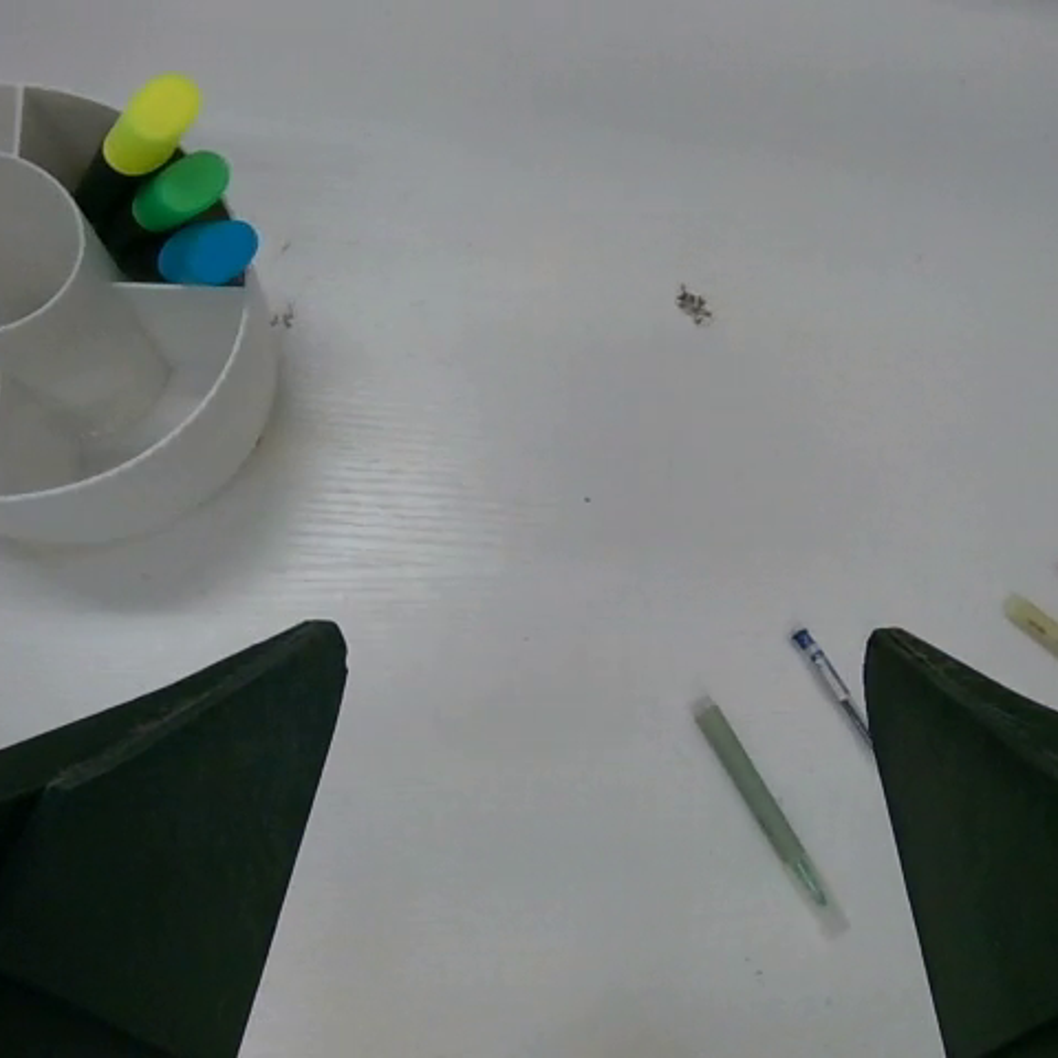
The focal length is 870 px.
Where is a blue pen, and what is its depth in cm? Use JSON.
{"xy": [803, 640], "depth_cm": 40.4}
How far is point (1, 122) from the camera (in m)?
0.29
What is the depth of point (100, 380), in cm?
29.4
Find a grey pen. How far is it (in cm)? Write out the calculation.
Position in the image: (710, 717)
Edge pixels: (699, 701), (838, 931)
Apparent size = √((838 - 699)² + (931 - 701)²) = 269 px
Physical size ≈ 11.9 cm
Distance = focal length × physical size / apparent size = 870 × 11.9 / 269 = 38.5 cm
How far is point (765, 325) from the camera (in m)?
0.44
